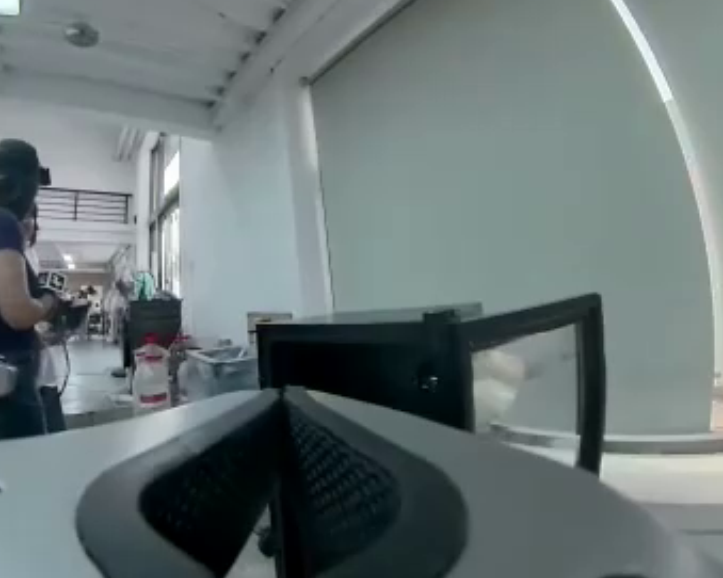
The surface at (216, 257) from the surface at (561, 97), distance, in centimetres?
Straight line: 267.4 cm.

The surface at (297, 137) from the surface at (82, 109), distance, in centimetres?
Straight line: 185.8 cm.

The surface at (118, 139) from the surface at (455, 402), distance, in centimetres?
Straight line: 825.9 cm.

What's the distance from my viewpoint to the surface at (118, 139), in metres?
5.467 m or so.

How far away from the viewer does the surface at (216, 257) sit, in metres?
2.671 m.

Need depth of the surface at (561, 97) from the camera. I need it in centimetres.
Estimated at 101.7 cm.

